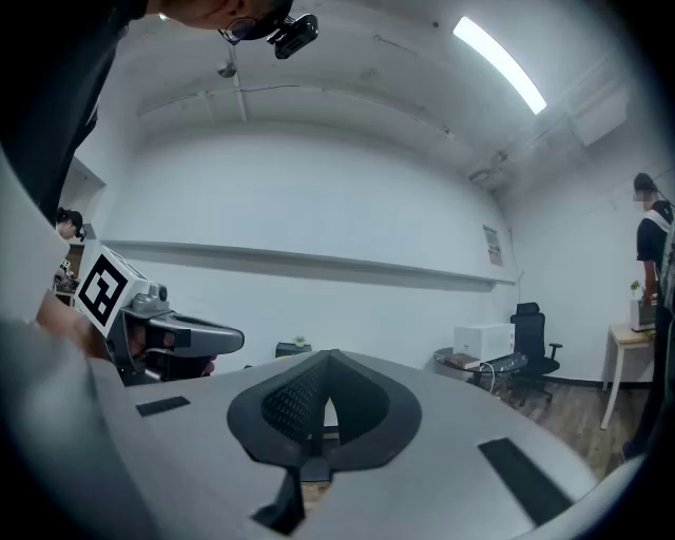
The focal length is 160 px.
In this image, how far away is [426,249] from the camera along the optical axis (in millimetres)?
1355

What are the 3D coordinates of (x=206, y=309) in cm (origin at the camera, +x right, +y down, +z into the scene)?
(-103.2, 29.6, 102.8)

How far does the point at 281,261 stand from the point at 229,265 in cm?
42.7

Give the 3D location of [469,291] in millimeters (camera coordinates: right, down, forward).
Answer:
(1555, 233, 1556)

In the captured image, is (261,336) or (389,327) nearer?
(261,336)

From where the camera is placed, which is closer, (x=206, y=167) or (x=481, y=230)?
(x=206, y=167)

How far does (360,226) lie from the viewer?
126.3 cm

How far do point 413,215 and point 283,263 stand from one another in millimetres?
1276

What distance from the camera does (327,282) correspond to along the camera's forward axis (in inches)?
50.29

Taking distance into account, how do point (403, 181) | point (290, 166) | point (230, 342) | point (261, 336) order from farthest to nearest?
point (403, 181) > point (290, 166) > point (261, 336) > point (230, 342)

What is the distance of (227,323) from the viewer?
3.445 feet

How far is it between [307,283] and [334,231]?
458 millimetres

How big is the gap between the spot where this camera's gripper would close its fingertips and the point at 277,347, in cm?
107.8

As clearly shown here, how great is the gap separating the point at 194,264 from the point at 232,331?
1394 mm

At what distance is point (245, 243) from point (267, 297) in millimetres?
443

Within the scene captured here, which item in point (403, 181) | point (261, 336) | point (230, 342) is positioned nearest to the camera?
point (230, 342)

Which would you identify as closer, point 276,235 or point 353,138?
point 276,235

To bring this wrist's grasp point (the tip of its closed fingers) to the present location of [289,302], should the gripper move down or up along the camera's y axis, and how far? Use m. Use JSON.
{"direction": "down", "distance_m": 0.181}

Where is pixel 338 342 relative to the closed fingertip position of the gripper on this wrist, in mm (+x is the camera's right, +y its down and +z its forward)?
(10, 502, 1089)

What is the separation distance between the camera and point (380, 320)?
4.252ft

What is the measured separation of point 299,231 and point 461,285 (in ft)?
5.899

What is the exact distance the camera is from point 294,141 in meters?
1.324

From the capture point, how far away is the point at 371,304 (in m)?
1.310

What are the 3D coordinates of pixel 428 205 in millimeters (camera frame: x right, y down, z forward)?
(966, -708, 1487)

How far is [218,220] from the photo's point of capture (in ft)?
3.416

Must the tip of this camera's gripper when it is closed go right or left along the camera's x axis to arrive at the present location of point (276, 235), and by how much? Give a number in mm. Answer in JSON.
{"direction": "left", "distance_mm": 438}

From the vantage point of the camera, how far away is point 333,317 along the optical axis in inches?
48.41
